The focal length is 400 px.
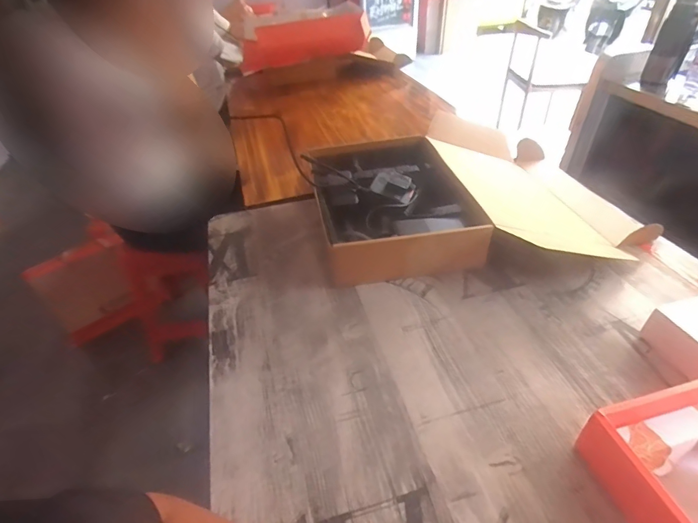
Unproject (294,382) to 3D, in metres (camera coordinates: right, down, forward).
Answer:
(-0.071, 0.157, 0.525)

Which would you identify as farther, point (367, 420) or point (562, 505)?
point (367, 420)

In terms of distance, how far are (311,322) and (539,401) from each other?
1.045 ft

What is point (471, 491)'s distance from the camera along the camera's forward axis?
413 mm

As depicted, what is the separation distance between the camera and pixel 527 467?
0.429 m

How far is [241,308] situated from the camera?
63.5 centimetres

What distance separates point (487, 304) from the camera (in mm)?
616

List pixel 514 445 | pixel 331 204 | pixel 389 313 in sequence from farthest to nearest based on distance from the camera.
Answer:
pixel 331 204
pixel 389 313
pixel 514 445

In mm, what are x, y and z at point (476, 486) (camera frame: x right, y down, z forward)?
(132, 233, 417)

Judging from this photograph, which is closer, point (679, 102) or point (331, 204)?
point (331, 204)

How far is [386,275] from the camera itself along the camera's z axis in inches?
26.04

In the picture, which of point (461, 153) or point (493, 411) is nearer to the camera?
point (493, 411)

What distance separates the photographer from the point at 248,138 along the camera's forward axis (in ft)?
3.506

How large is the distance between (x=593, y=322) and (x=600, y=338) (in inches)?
1.11

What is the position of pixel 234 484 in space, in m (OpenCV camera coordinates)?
(-0.122, 0.237, 0.430)

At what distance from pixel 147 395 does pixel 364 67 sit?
1485 mm

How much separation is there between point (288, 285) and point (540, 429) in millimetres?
412

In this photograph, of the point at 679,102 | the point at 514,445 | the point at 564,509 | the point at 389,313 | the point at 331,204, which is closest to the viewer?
the point at 564,509

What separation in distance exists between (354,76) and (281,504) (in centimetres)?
158.5

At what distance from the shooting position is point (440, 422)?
47.2 cm

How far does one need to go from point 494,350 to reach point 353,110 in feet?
3.418

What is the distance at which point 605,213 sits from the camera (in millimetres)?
847

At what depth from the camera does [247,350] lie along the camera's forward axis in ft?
1.860
